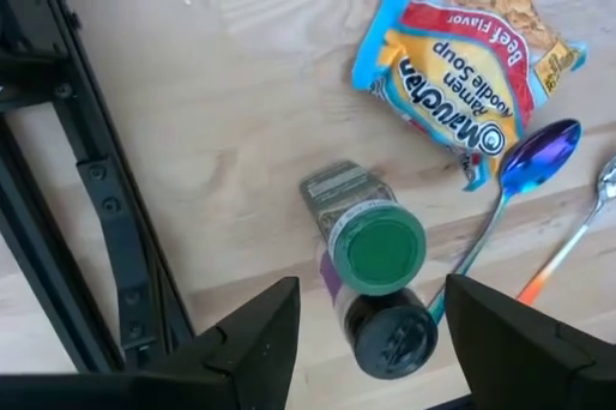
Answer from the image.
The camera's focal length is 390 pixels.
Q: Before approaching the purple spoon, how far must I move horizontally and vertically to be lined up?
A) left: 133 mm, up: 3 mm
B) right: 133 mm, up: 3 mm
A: B) right: 133 mm, up: 3 mm
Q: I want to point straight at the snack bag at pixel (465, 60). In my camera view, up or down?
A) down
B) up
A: B) up
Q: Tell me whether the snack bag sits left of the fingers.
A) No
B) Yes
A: A) No
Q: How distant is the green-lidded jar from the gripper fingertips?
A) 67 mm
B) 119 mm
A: A) 67 mm
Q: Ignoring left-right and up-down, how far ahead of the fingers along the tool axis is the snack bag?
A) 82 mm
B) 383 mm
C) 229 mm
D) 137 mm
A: D) 137 mm
